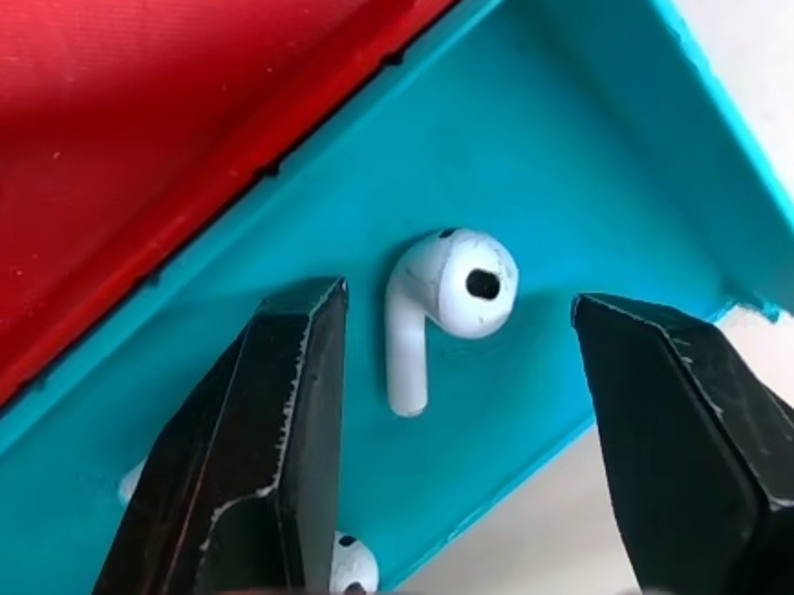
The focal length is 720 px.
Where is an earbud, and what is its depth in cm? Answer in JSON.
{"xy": [443, 302], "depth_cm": 9.5}
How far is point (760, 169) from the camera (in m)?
0.073
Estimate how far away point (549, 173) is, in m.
0.103
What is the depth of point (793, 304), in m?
0.094
